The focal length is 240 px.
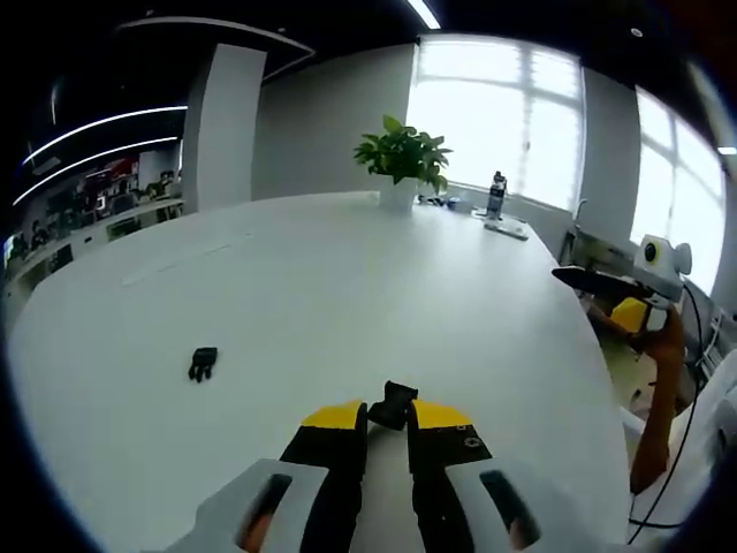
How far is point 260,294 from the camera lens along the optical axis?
0.24m

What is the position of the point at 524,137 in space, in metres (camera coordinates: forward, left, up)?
(1.585, -1.302, 1.376)

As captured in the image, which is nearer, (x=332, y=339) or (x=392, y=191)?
(x=332, y=339)

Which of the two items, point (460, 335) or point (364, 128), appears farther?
point (364, 128)

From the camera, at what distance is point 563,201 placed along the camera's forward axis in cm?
163.7

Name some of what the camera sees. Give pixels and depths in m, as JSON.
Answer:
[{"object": "white table", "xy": [346, 277], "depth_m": 0.294}]

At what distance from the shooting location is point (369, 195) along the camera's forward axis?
1.25 meters

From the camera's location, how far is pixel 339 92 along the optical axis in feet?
6.59

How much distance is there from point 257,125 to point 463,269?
337.8 centimetres

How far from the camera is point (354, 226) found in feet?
1.76

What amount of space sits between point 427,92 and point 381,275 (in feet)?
8.18

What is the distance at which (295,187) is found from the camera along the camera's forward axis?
8.623 feet

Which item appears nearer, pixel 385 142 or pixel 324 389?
pixel 324 389

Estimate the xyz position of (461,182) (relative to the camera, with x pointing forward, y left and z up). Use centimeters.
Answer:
(204.3, -76.5, 101.5)

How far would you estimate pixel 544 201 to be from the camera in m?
1.74

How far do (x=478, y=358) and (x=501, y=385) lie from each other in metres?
0.03

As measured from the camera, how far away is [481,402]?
0.462 feet

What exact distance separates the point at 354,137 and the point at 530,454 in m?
2.70
